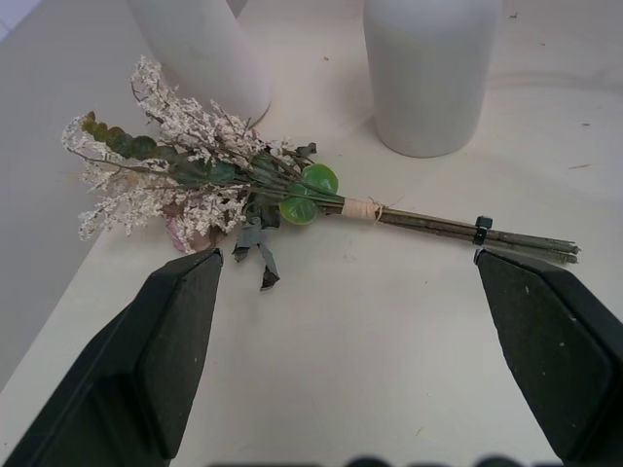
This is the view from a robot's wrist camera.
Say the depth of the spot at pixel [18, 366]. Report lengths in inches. About 11.3 inches.
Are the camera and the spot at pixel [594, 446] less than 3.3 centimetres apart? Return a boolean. False
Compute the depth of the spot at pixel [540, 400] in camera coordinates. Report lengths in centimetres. About 7.6 centimetres.
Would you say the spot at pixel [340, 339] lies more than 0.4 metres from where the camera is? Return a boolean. False
